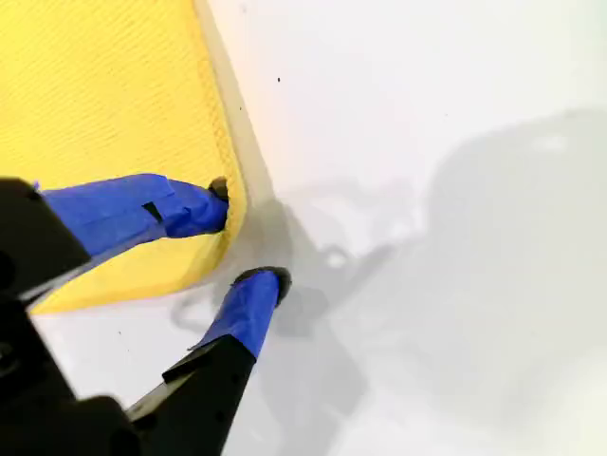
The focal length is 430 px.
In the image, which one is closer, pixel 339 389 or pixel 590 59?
pixel 590 59

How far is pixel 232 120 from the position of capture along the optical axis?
0.161 metres

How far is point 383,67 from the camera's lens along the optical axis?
13.5 centimetres

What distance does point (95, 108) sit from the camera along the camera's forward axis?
18.3 centimetres

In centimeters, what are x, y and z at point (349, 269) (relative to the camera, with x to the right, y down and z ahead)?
(1.6, 1.6, 16.0)

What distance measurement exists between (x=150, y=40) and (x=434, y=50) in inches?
4.14

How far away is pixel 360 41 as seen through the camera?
135 millimetres

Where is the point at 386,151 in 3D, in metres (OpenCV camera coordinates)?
(0.026, -0.025, 0.142)

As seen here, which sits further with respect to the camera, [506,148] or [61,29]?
[61,29]

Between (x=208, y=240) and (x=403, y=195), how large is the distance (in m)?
0.083

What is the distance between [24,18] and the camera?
0.595 feet

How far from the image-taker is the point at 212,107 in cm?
16.0

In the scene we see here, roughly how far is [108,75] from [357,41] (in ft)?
0.341

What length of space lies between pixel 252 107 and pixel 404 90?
55 millimetres

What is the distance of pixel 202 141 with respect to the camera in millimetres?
167

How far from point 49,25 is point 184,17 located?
68 millimetres

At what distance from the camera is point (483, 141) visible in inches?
5.10

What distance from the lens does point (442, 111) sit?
0.132m

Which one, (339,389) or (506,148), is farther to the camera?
(339,389)

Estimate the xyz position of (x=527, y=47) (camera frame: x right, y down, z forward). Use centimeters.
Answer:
(6.1, -5.0, 11.9)

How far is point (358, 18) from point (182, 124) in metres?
0.078
